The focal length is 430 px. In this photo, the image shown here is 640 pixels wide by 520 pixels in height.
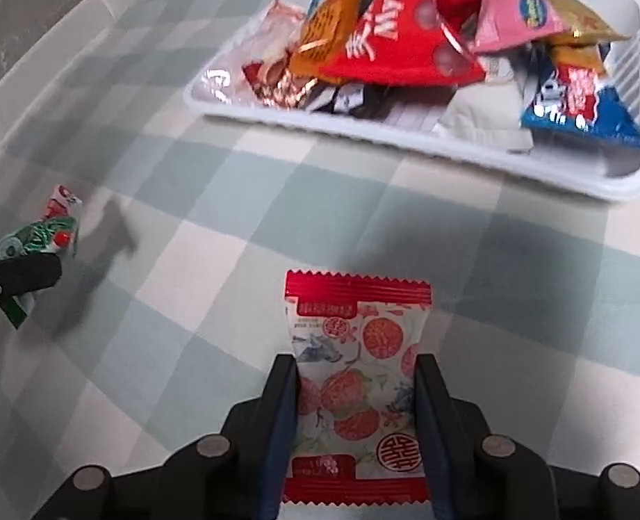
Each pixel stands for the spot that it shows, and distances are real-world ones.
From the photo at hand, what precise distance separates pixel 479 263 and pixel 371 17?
0.397ft

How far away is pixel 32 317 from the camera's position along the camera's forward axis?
0.783ft

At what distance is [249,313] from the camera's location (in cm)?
19.1

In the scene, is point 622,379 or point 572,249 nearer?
point 622,379

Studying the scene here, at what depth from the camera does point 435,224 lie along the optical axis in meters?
0.185

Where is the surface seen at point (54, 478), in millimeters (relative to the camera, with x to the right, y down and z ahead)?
(-147, 118, 175)

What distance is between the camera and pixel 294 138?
0.240 m

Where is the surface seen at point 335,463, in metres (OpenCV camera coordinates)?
(0.003, 0.055, 0.105)

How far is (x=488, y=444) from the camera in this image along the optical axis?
0.075m

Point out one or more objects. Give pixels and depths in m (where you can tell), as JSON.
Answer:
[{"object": "red-and-white strawberry packet", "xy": [355, 389], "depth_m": 0.107}, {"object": "white tray", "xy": [639, 165]}]

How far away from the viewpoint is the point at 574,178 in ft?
0.469

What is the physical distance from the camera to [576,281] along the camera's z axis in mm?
151

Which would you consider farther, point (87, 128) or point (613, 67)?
point (87, 128)

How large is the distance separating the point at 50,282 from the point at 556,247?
243 mm

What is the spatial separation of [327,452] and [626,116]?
0.183 m

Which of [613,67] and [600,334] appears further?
[613,67]

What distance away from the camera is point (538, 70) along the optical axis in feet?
0.547

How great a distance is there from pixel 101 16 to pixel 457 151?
598 mm
